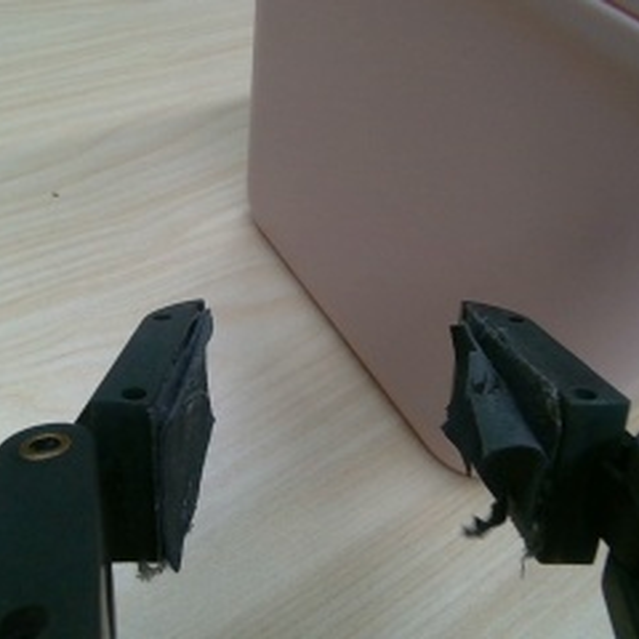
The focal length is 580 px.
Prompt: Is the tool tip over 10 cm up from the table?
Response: Nope.

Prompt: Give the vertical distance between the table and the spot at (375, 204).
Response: 5.2 cm.

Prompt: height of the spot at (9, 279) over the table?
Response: 0.0 cm.

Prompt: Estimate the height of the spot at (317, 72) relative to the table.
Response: 7.4 cm.

